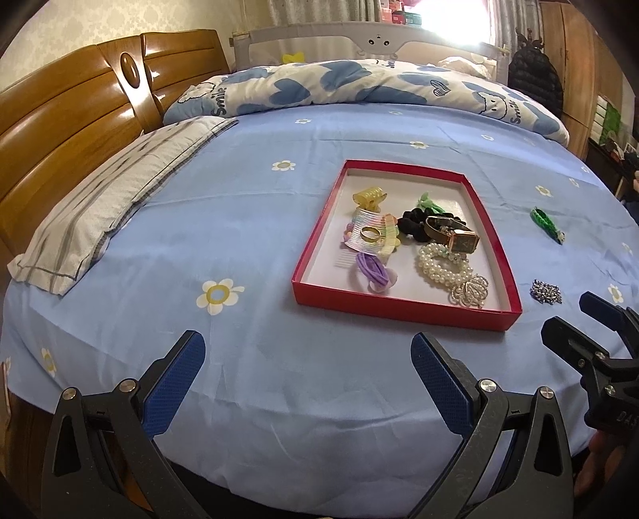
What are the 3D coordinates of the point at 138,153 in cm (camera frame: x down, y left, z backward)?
(-29.7, 46.0, -50.5)

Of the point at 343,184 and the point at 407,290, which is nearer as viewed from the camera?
the point at 407,290

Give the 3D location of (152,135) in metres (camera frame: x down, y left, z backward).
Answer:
(-0.433, 0.531, -0.635)

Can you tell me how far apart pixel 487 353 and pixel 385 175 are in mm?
321

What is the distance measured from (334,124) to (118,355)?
692mm

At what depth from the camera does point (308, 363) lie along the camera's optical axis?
17.8 centimetres

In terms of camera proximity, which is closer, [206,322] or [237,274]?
[206,322]

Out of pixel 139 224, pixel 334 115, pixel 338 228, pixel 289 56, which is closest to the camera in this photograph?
pixel 338 228

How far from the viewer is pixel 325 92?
0.756 m

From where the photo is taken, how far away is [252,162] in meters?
0.469

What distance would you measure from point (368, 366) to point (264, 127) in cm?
68.5

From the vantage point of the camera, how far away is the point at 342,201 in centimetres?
34.1

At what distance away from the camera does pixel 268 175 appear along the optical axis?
41.8cm

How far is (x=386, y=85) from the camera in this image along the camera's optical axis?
71.1 cm

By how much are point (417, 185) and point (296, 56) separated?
4.993 ft

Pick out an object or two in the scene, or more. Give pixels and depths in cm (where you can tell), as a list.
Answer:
- heart-patterned quilt (360, 86): 73.1 cm
- wooden headboard (68, 132)
- blue flowered bedsheet (248, 224): 31.9 cm
- striped pillow (116, 200): 36.3 cm

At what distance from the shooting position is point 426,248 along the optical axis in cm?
24.1

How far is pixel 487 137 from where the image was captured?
1.812 ft
